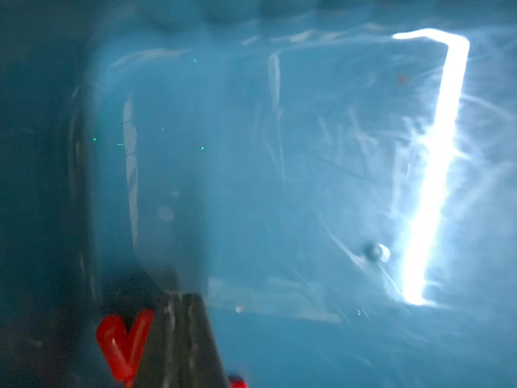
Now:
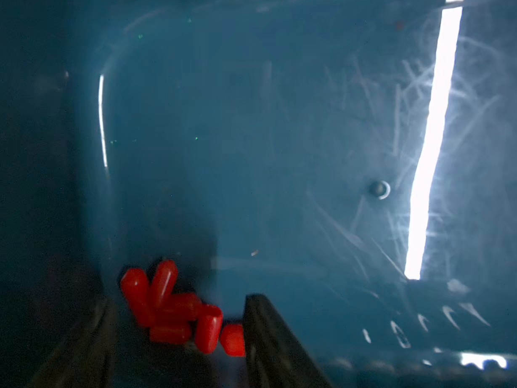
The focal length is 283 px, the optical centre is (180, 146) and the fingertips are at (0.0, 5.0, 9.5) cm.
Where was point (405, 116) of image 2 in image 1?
[405, 177]
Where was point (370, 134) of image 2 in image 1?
[367, 193]
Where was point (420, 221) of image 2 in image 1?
[417, 289]
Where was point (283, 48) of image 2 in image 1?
[275, 96]
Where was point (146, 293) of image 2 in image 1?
[123, 345]
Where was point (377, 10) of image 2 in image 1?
[379, 63]
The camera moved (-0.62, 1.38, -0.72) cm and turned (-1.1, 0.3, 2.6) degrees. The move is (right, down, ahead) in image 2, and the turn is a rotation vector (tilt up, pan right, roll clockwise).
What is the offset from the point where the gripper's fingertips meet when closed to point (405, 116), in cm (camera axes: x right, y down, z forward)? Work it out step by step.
Same point in image 1: (405, 177)
Lens distortion: small
With the camera's turn undone = (405, 177) rotated by (1.1, -0.3, -2.6) degrees = (403, 161)
Shift in y = 161 - 116 = 45 px
Pixels from centre = 161 - 146 = 15 px
Depth = (focal length × move down - pixels from centre × move ahead) / shift = (283 × 1.38 - 15 × (-0.72)) / 45 = (390.54 - (-10.8)) / 45 = 401.34 / 45 = 8.9 cm
Right of the camera = (x - centre x) × depth / focal length = (405 - 180) × 8.9 / 283 = 7.1 cm
Down from the camera = (y - centre y) × depth / focal length = (116 - 146) × 8.9 / 283 = -0.9 cm
From the fingertips = (right, down, depth) - fingertips = (7.1, -0.9, 8.9) - (0.0, 5.0, 9.5) = (7.1, -5.9, -0.6) cm
Is that point where the fingertips would close? no
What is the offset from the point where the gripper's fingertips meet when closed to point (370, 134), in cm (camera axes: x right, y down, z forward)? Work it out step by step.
Same point in image 1: (367, 193)
Lens distortion: small
With the camera's turn undone = (367, 193) rotated by (1.1, -0.3, -2.6) degrees = (366, 179)
Shift in y = 179 - 134 = 45 px
Pixels from centre = 179 - 146 = 33 px
Depth = (focal length × move down - pixels from centre × move ahead) / shift = (283 × 1.38 - 33 × (-0.72)) / 45 = (390.54 - (-23.76)) / 45 = 414.3 / 45 = 9.2 cm
Right of the camera = (x - centre x) × depth / focal length = (370 - 180) × 9.2 / 283 = 6.2 cm
Down from the camera = (y - centre y) × depth / focal length = (134 - 146) × 9.2 / 283 = -0.4 cm
From the fingertips = (right, down, depth) - fingertips = (6.2, -0.4, 9.2) - (0.0, 5.0, 9.5) = (6.2, -5.4, -0.3) cm
Is that point where the fingertips would close? no
